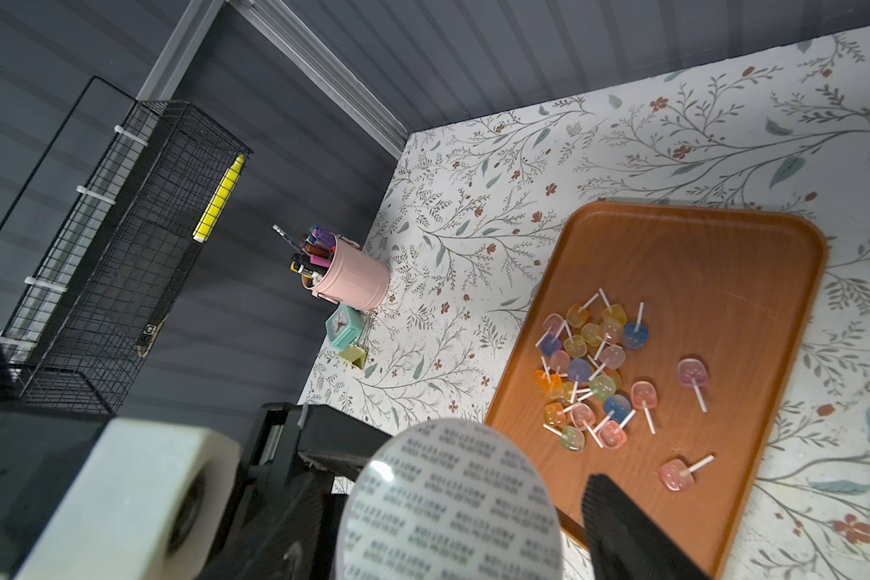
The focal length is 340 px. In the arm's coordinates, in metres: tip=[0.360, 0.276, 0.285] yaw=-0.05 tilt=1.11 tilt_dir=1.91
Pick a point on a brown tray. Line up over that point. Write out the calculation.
Brown tray: at (723, 272)
Going straight down, the gripper lands at: (457, 495)
Offset right in the picture ≈ 0.101 m
Offset up in the picture ≈ 0.167 m
Picture right, in the arm's axes = (cos(yaw), sin(yaw)) = (cos(-0.05), sin(-0.05)) = (0.999, -0.050)
Picture up, in the arm's axes = (-sin(yaw), cos(yaw)) = (0.050, 0.999)
Move = offset right · picture right + offset up · picture up = 0.101 · (0.999, -0.050) + 0.167 · (0.050, 0.999) = (0.109, 0.162) m
Target = tip + move = (0.360, 0.276) + (0.109, 0.162) = (0.469, 0.438) m
Distance to move = √(0.109² + 0.162²) = 0.195 m
Lined up before the move (within 0.02 m)? 0.195 ≥ 0.02, so no
